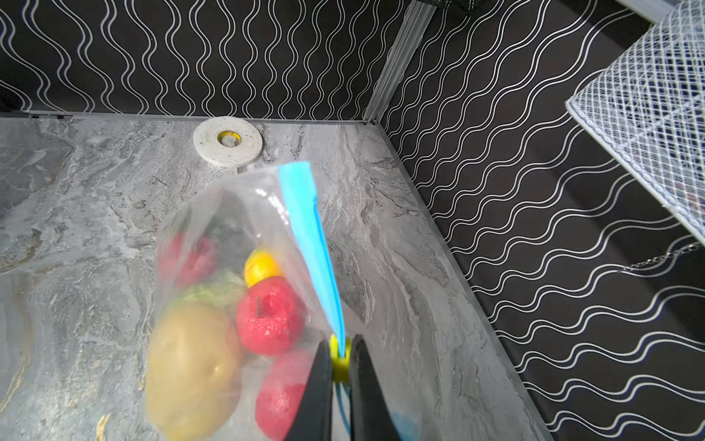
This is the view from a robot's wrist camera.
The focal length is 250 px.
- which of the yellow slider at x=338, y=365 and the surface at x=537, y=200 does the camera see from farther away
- Looks like the surface at x=537, y=200.
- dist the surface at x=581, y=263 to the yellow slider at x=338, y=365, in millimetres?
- I'd say 443 millimetres.
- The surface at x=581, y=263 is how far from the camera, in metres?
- I'd say 0.356 metres.
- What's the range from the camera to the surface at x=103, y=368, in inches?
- 10.6 inches, roughly.
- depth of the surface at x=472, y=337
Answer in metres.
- About 0.428 metres from the camera.
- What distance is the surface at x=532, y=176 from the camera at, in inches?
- It's about 15.7 inches away.
